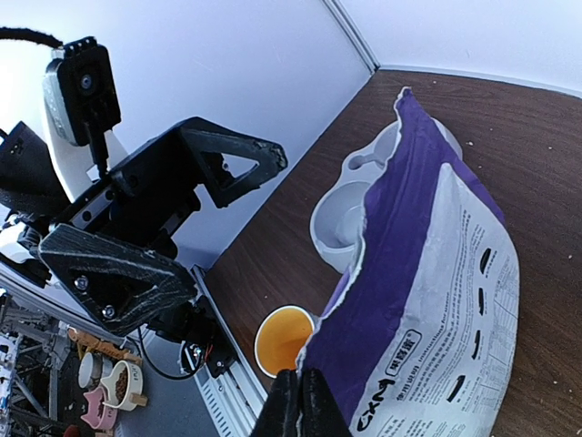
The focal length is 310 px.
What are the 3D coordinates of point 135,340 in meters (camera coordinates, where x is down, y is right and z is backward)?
(0.335, -0.432, -0.713)

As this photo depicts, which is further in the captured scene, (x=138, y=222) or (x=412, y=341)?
(x=138, y=222)

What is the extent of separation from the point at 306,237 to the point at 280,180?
208mm

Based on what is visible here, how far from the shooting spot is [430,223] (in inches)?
5.11

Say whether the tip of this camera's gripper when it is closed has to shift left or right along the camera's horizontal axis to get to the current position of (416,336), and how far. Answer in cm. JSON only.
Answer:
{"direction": "right", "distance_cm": 5.2}

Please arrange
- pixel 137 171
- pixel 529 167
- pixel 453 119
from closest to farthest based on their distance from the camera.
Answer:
pixel 137 171 < pixel 529 167 < pixel 453 119

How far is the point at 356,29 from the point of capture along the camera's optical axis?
2.307 feet

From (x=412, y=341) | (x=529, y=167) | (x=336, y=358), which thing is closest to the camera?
(x=336, y=358)

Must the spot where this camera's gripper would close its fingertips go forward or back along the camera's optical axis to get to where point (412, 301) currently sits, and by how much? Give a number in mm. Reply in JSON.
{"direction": "forward", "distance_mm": 30}

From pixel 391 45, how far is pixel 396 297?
0.746m

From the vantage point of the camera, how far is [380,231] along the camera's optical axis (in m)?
0.113

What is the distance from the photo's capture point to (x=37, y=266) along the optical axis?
1.211 feet

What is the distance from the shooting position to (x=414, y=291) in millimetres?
122

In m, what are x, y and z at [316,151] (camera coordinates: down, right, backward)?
(-0.150, 0.048, -0.705)

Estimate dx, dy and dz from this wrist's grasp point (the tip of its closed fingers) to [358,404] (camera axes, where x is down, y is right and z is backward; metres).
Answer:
(0.022, 0.024, -0.015)

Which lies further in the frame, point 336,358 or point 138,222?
point 138,222

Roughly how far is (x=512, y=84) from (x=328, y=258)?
1.581 feet

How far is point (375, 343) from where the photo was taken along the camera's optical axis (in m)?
0.110

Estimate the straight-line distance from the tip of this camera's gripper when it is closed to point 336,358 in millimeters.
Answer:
16

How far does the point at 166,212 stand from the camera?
189 mm

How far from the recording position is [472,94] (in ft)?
1.650

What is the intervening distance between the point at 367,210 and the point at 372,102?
2.122 ft

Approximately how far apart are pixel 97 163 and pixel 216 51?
54.2cm

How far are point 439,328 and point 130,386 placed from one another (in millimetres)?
717

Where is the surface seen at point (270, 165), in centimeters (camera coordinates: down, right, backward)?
(-2.9, -1.4, -17.4)

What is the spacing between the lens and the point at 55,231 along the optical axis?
0.359 ft
